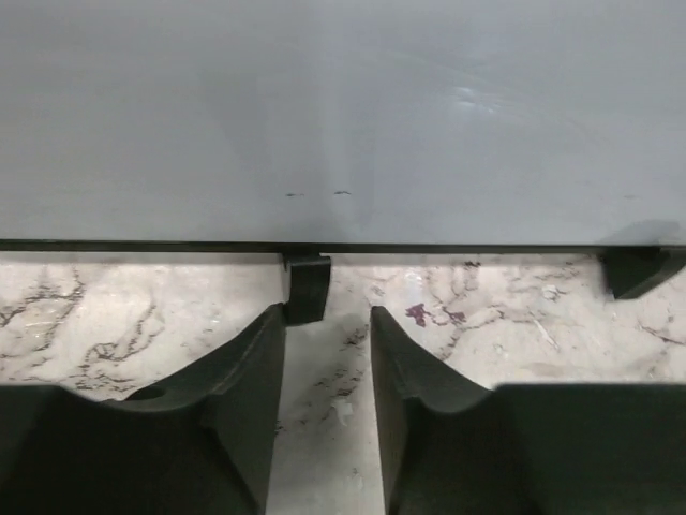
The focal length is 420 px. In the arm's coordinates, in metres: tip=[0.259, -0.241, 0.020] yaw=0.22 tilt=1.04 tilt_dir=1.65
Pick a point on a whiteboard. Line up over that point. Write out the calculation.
Whiteboard: at (451, 122)
Going straight down, the gripper lands at: (326, 316)
Offset right in the picture: about 0.018 m
Offset up in the picture: about 0.045 m
Picture right, in the arm's axes = (cos(yaw), sin(yaw)) = (cos(0.22), sin(0.22)) = (0.976, 0.218)
Picture up, in the arm's axes = (-sin(yaw), cos(yaw)) = (-0.218, 0.976)
Move = offset right * picture right + offset up * picture up = 0.018 * (0.976, 0.218) + 0.045 * (-0.218, 0.976) = (0.008, 0.048) m
New position = tip + move = (0.259, -0.241) + (0.008, 0.048) = (0.267, -0.193) m
Distance to move = sqrt(0.008^2 + 0.048^2) = 0.049 m
Lined up before the move (within 0.02 m)? 0.049 >= 0.02, so no
